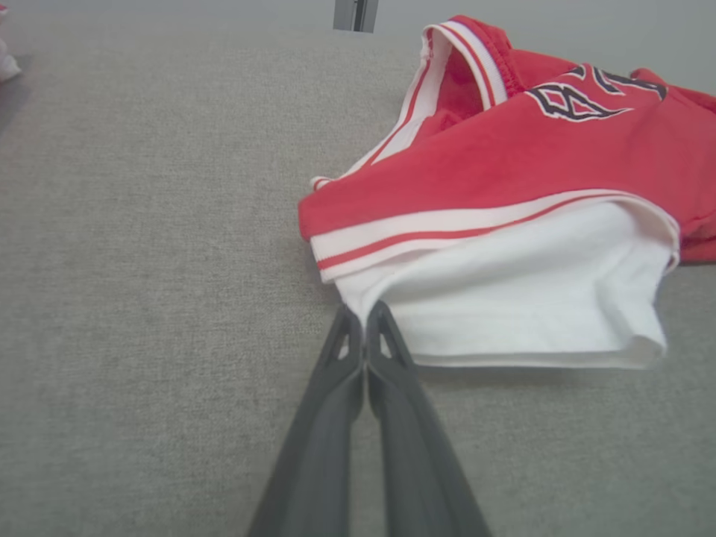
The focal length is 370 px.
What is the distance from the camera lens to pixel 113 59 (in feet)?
0.821

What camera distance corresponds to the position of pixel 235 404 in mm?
126

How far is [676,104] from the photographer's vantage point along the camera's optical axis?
0.240m

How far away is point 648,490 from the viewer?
12.8cm

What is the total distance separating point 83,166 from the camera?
0.177 metres

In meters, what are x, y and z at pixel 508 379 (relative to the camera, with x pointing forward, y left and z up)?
(0.145, -0.061, -0.045)

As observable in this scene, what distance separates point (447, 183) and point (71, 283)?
155mm

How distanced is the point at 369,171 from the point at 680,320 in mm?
173

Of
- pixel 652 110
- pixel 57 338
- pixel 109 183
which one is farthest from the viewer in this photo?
pixel 652 110

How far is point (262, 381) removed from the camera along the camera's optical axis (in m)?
0.132

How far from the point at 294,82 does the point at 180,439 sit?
231mm

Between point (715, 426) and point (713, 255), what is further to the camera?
point (713, 255)

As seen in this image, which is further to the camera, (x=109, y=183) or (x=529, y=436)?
(x=109, y=183)

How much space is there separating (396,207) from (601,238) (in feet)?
0.255

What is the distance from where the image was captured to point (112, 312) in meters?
0.137

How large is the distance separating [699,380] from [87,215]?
0.286 meters

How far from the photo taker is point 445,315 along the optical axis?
12.5cm

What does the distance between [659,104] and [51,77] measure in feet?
1.262

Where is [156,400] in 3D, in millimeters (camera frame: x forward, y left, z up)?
(123, 68, -44)

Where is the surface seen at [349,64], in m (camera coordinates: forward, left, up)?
(0.292, 0.006, 0.160)

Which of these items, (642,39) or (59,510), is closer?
(59,510)

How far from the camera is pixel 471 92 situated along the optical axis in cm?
22.1

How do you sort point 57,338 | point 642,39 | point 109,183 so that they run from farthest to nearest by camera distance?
point 642,39 → point 109,183 → point 57,338
